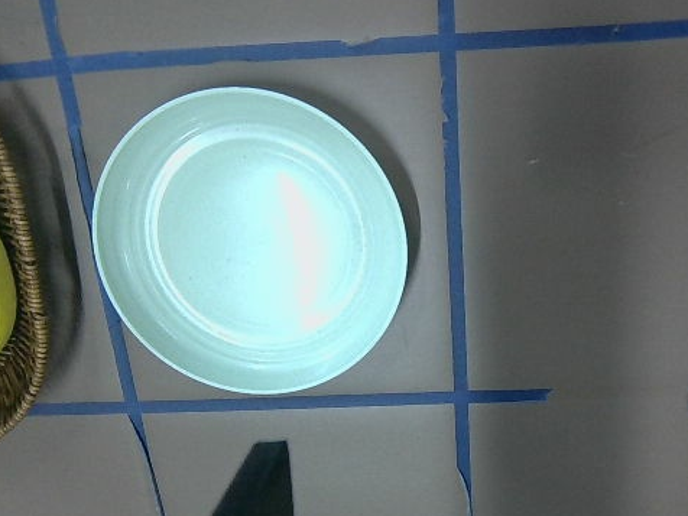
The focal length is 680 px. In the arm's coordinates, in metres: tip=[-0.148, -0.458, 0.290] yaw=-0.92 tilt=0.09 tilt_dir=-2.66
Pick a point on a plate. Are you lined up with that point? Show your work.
Plate: at (250, 234)
Where the gripper would land: (478, 217)
Offset right in the image ≈ -0.149 m
Offset up in the image ≈ -0.009 m
Image right, in the arm's axes = (cos(yaw), sin(yaw)) = (cos(-0.92), sin(-0.92)) = (0.606, -0.796)
Image up, in the arm's axes = (-sin(yaw), cos(yaw)) = (0.796, 0.606)
Move = offset right * image right + offset up * image up = -0.149 * (0.606, -0.796) + (-0.009) * (0.796, 0.606) = (-0.097, 0.113) m
Target = tip + move = (-0.148, -0.458) + (-0.097, 0.113) = (-0.245, -0.345) m
Distance to move = sqrt((-0.097)^2 + 0.113^2) = 0.149 m
Lined up (within 0.02 m)? 0.149 >= 0.02, so no
